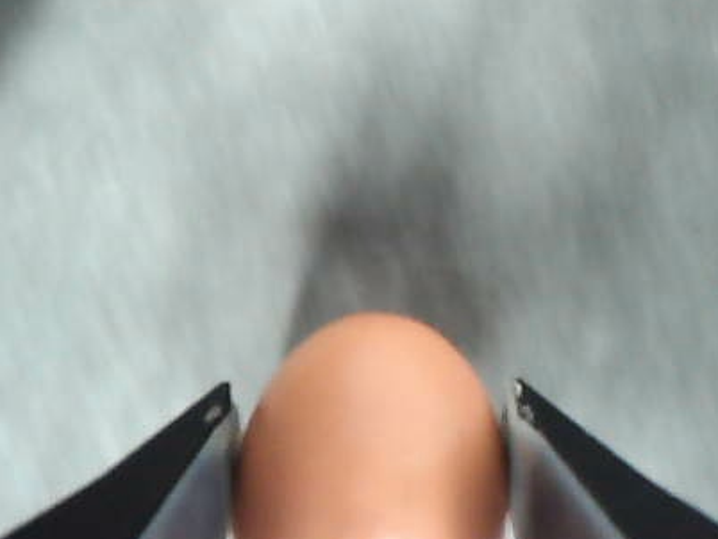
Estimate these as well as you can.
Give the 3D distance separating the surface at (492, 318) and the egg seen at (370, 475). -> 0.052 m
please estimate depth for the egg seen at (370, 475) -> 0.104 m
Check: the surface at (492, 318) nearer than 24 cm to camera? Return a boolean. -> true
